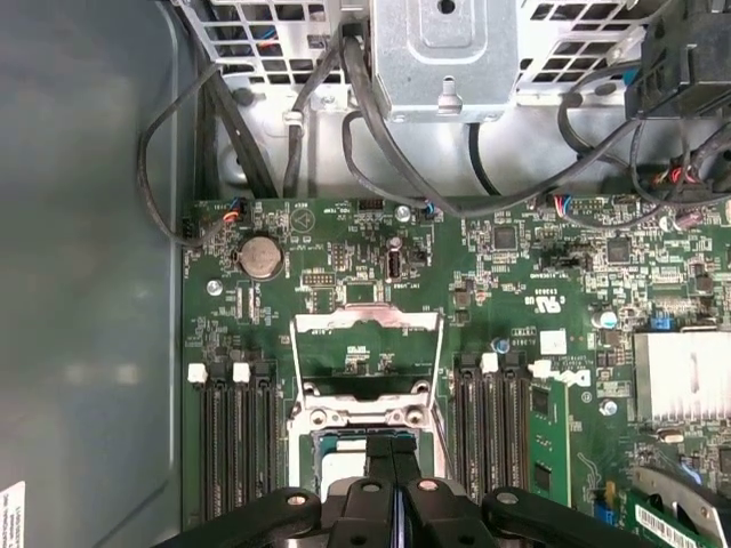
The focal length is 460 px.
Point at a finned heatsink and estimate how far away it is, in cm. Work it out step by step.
Position in the image: (685, 370)
Endpoints: (681, 332), (685, 419)
Span in pixels = √((685 − 681)² + (419 − 332)²) = 87 px
Physical span ≈ 4.1 cm
Depth = focal length × physical span ÷ span in pixels = 460 × 4.1 ÷ 87 = 21.7 cm
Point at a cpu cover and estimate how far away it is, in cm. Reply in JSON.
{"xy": [366, 312], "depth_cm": 21.6}
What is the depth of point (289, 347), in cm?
22.4
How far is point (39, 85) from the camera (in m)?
0.13
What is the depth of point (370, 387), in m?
0.22
